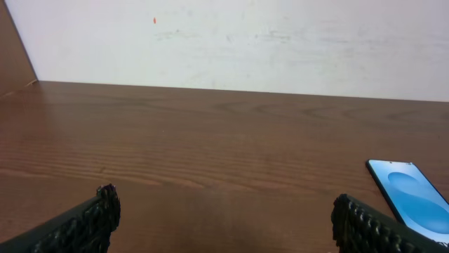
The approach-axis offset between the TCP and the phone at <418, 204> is 15 centimetres.
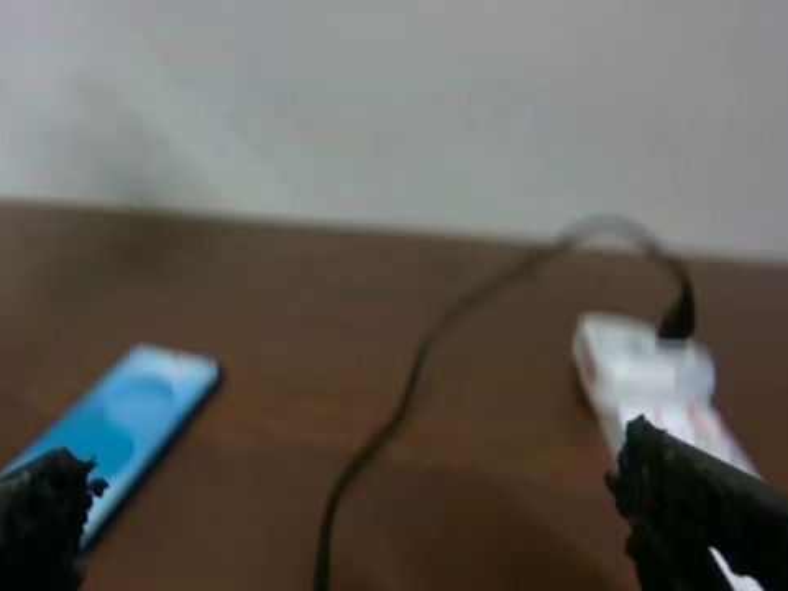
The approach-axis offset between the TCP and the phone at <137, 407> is 20 centimetres.
